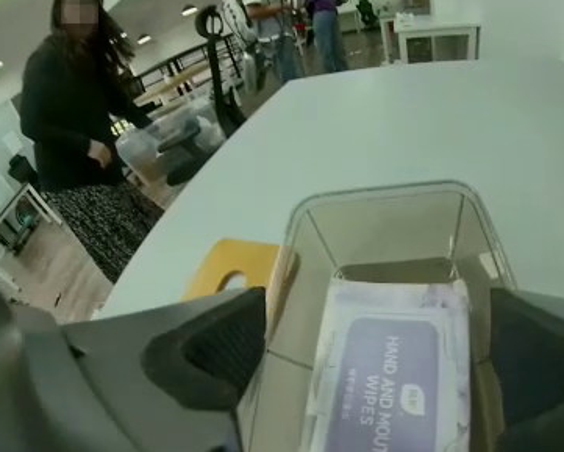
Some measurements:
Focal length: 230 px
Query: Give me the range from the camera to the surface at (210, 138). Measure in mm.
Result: Around 1313 millimeters
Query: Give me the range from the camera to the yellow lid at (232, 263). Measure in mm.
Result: Around 308 millimeters
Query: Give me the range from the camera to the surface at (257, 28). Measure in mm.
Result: Around 1429 millimeters
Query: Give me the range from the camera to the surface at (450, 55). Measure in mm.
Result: Around 1494 millimeters
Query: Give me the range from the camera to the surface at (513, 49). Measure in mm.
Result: Around 529 millimeters
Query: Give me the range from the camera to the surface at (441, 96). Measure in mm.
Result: Around 382 millimeters
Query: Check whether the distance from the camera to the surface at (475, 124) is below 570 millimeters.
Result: Yes
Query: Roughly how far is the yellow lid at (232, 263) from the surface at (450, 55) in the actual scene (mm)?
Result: Around 2635 millimeters
